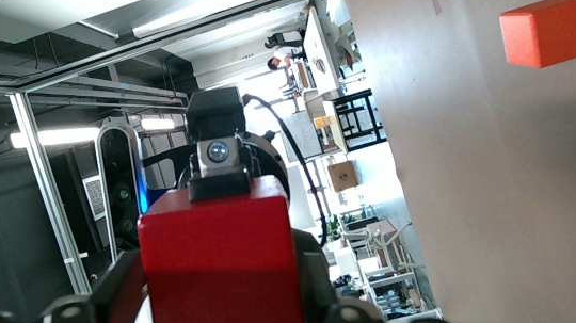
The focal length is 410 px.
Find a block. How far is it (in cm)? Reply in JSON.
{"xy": [545, 33], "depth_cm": 34.7}
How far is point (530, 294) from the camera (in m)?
0.622
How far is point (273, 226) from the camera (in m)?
0.142
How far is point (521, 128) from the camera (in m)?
0.508
